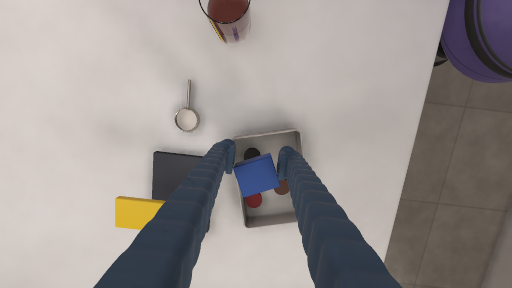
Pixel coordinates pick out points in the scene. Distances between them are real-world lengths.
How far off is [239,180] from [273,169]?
53 mm

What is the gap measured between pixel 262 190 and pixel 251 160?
0.048 metres

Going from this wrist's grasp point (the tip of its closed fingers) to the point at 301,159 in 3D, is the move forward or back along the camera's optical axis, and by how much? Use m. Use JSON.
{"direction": "back", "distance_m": 0.045}

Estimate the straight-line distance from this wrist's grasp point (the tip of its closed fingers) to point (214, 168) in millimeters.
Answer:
131

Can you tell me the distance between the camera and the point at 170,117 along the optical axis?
0.387 metres

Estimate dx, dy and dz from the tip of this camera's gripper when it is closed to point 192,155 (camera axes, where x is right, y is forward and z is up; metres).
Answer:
(-0.128, 0.091, 0.000)

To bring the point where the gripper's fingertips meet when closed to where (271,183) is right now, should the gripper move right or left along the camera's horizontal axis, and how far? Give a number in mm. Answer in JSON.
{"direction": "right", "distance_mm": 22}

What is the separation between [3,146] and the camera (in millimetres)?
397

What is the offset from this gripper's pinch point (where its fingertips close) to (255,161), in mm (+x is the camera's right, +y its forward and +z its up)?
(-1, -13, -3)

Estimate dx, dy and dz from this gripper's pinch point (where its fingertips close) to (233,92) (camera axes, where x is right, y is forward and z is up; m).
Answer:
(-0.044, 0.077, 0.122)

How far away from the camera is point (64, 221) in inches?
16.66

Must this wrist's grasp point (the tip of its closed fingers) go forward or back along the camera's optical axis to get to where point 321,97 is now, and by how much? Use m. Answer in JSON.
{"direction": "forward", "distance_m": 0.078}

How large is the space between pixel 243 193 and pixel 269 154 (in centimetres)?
7.1

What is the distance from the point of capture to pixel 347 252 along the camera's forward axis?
0.083 metres

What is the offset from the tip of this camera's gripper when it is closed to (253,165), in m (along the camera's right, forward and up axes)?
(-0.004, -0.012, -0.009)

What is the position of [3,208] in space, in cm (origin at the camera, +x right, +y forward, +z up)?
(-53.7, 41.8, -13.7)

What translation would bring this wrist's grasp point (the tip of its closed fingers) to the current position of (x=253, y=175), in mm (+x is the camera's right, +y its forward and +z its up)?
(-4, -10, -24)

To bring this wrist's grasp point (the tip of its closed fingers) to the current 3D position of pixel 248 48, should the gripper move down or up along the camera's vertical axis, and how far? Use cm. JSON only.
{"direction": "up", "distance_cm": 20.0}

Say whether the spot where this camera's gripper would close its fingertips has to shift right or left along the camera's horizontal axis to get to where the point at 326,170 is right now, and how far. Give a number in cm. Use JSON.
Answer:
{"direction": "right", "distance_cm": 14.4}

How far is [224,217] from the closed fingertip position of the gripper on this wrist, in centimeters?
19.2
